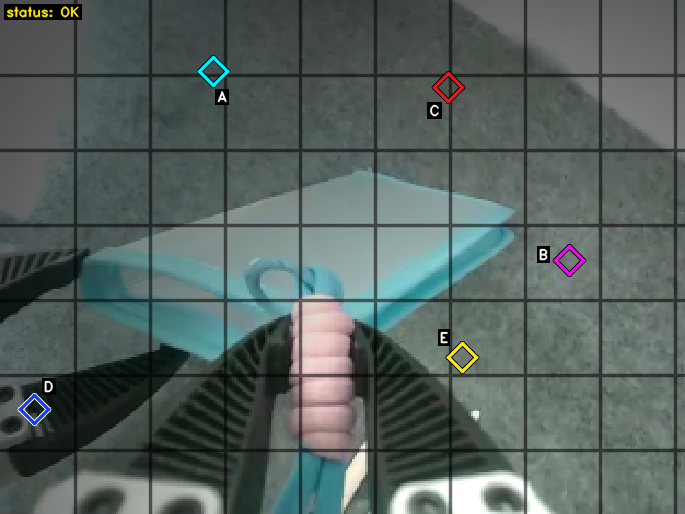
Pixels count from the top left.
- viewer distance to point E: 13.4 inches
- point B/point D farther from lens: point B
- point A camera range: 15.1 inches
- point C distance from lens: 15.4 inches
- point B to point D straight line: 13.5 inches
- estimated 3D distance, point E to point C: 8.4 inches
